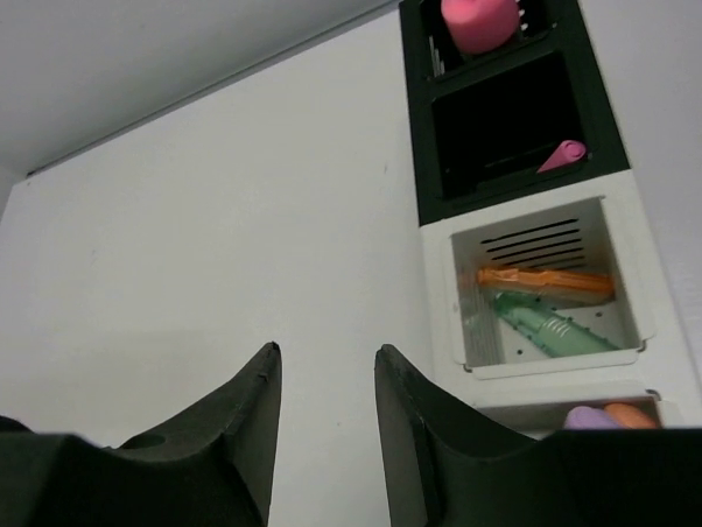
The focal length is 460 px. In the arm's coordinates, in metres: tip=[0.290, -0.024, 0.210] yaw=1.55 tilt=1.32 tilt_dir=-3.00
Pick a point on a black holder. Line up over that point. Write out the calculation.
Black holder: pixel (490, 113)
Going straight down, the gripper lands at: (495, 425)
Error right in the image ≈ 0.048 m
Error up in the image ≈ 0.181 m
Image right, in the arm's axes = (cos(yaw), sin(yaw)) = (cos(1.55), sin(1.55)) = (0.021, 1.000)
Image up, in the arm's axes = (-sin(yaw), cos(yaw)) = (-1.000, 0.021)
Move = error right · image right + error up · image up = 0.048 · (0.021, 1.000) + 0.181 · (-1.000, 0.021) = (-0.180, 0.052) m
Goal = tip + move = (0.290, -0.024) + (-0.180, 0.052) = (0.110, 0.028) m
Length of the move = √((-0.180)² + 0.052²) = 0.187 m
Lined up before moving (within 0.02 m)? 0.187 ≥ 0.02, so no
